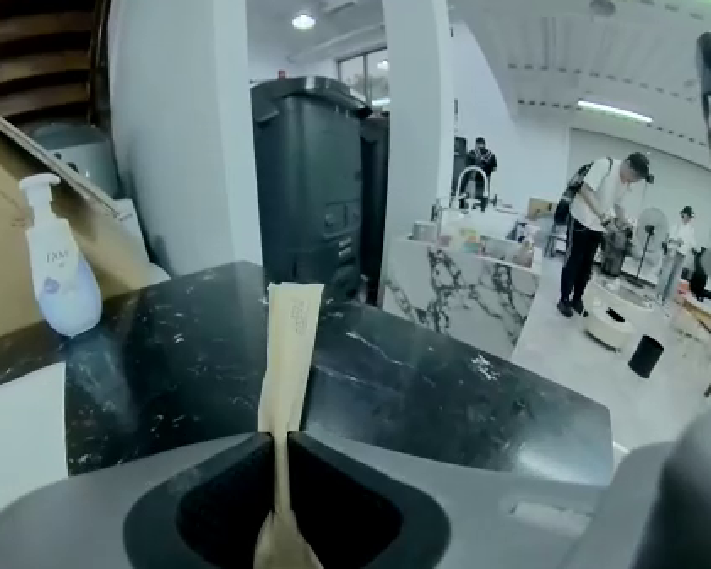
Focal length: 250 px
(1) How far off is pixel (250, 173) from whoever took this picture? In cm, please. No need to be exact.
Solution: 62
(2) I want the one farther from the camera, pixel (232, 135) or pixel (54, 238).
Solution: pixel (232, 135)
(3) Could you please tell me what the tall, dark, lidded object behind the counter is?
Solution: A large wheelie bin
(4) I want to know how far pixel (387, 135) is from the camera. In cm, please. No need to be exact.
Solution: 134
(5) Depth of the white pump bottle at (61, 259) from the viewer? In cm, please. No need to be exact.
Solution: 14
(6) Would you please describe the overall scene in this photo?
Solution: A gripper holds a flat, beige, paper-like item over a dark, glossy surface with pale veins, with a pump bottle off to the left. Behind it is a bright room with white walls, large dark bins and a white marble-patterned unit with a curved tap. A few people in dark caps or dark clothing are in the background, near a standing fan and other equipment.
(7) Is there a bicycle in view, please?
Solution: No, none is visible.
